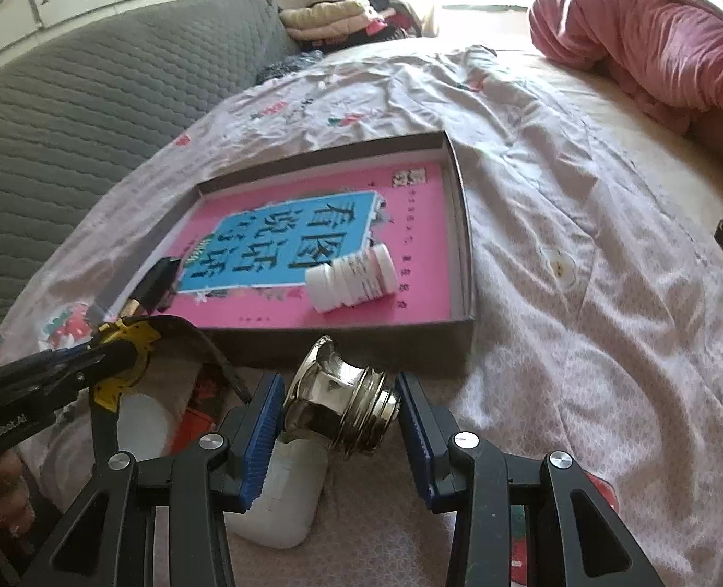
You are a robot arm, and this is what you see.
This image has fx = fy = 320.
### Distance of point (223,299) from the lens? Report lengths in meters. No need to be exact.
about 0.22 m

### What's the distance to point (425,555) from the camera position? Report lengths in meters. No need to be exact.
about 0.09 m

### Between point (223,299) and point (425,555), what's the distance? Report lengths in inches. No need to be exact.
about 8 in

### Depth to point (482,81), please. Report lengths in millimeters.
about 437 mm

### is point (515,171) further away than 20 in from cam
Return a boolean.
false

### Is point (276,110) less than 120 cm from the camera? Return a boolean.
true

